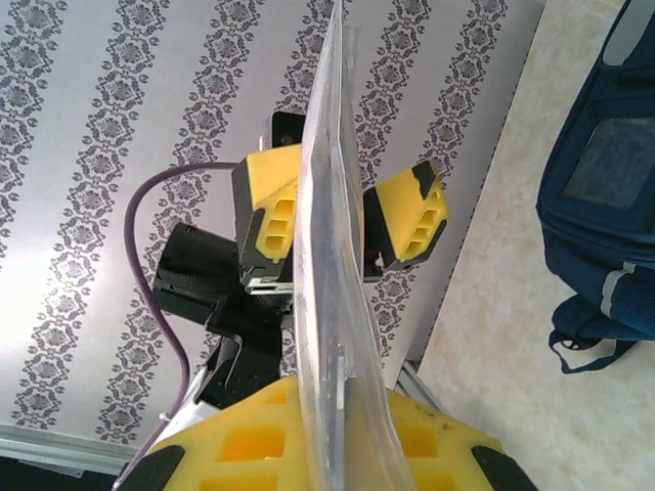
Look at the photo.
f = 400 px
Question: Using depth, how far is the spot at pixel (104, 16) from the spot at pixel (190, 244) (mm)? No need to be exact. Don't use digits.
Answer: Five hundred nineteen millimetres

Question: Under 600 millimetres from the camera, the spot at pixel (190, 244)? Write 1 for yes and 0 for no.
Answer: 1

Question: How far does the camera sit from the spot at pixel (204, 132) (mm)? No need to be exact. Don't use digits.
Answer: Six hundred fifty-eight millimetres

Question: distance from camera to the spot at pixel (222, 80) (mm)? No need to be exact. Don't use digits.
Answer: Six hundred fifty-one millimetres

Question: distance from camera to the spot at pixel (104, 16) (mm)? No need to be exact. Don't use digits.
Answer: Six hundred eight millimetres

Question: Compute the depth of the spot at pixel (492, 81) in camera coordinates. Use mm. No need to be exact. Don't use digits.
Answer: Seven hundred thirty-three millimetres

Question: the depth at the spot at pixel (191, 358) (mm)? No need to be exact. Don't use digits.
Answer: Six hundred ninety millimetres

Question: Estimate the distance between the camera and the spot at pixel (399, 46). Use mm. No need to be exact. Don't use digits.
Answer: Six hundred ninety-six millimetres

